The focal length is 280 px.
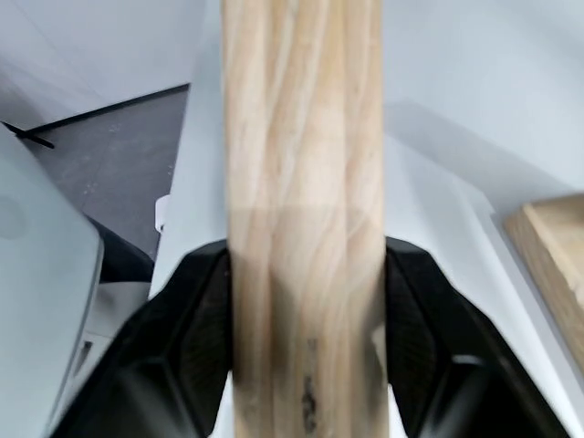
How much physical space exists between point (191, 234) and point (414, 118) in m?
0.214

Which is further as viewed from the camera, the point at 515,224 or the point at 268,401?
the point at 515,224

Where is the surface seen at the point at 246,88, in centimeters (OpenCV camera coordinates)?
(-1.3, -3.8, 7.3)

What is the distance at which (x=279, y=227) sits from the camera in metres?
0.072

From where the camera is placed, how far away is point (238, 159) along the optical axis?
74 millimetres

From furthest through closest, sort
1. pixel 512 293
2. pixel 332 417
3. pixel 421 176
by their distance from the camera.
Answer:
pixel 421 176 > pixel 512 293 > pixel 332 417

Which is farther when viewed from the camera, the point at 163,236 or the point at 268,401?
the point at 163,236

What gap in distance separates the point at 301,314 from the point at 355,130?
0.050 meters

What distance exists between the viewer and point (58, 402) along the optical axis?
0.141 m

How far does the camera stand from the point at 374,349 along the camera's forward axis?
72 mm

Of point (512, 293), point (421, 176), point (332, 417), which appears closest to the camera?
point (332, 417)

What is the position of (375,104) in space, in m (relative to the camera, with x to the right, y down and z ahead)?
(0.022, -0.035, 0.075)

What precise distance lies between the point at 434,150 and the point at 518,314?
0.419 feet

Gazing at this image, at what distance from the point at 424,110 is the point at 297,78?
210mm

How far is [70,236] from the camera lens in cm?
16.2

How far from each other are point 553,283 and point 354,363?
13.4cm

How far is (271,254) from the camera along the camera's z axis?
0.238ft

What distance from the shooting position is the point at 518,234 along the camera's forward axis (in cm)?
16.0

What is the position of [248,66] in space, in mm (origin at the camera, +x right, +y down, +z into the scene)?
(-13, -44, 74)

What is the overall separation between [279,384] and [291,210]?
45 mm

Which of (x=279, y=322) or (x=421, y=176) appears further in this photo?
(x=421, y=176)

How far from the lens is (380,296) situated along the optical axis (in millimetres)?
73

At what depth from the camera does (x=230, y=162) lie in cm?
7.5
